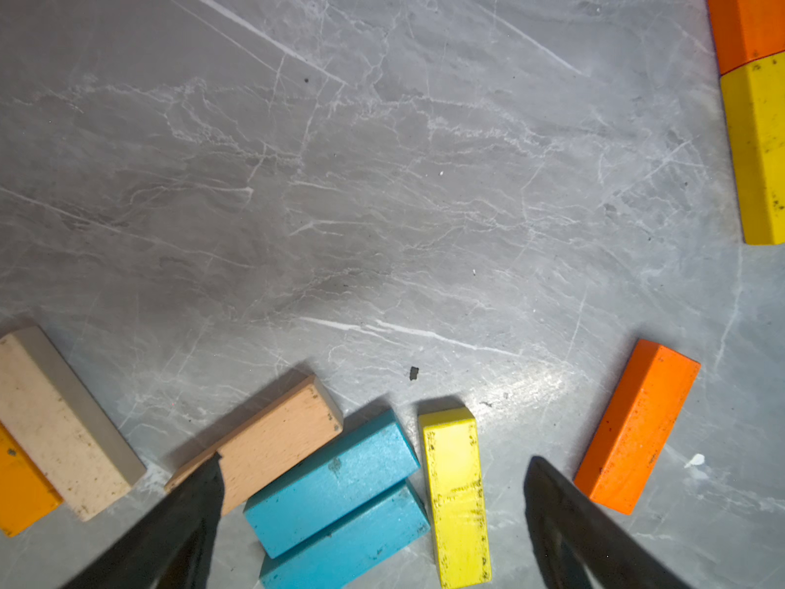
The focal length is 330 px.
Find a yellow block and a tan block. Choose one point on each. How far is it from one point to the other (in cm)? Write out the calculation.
Yellow block: at (456, 494), depth ≈ 17.6 cm
Tan block: at (272, 439), depth ≈ 16.5 cm
Offset in the image plane ≈ 10.0 cm
Depth offset = 17.6 - 16.5 = 1.1 cm
Total distance = √(offset in the image plane² + depth offset²) = √(10.0² + 1.1²) = 10.1 cm
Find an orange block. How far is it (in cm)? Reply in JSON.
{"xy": [637, 426], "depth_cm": 18.2}
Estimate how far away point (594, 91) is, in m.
0.177
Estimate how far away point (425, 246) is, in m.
0.177
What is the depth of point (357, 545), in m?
0.173
